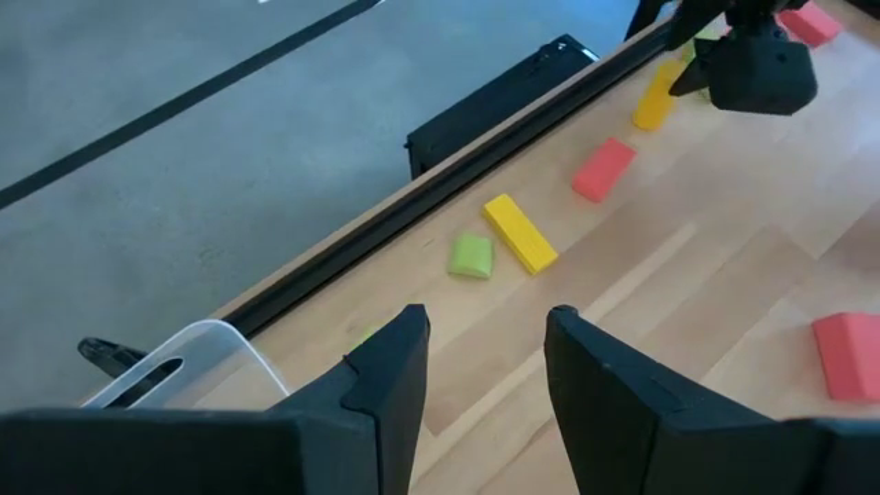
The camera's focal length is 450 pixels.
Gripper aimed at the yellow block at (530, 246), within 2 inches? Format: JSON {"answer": false}
